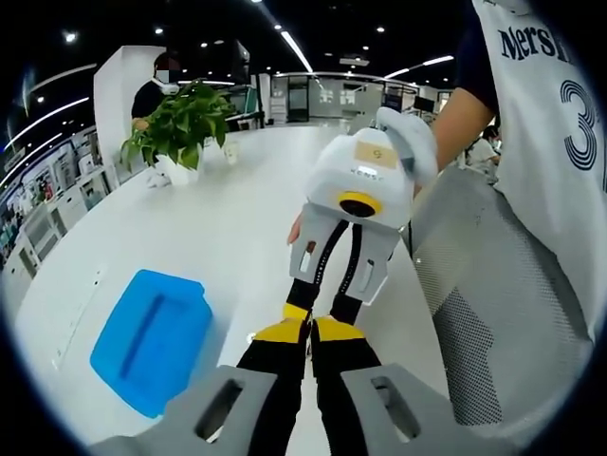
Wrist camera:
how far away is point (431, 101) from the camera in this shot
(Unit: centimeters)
348 centimeters
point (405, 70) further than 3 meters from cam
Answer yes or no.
yes
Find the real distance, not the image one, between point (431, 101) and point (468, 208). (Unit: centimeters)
531 centimeters
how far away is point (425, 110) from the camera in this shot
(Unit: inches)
145 inches
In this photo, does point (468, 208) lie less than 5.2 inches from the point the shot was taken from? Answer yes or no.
no
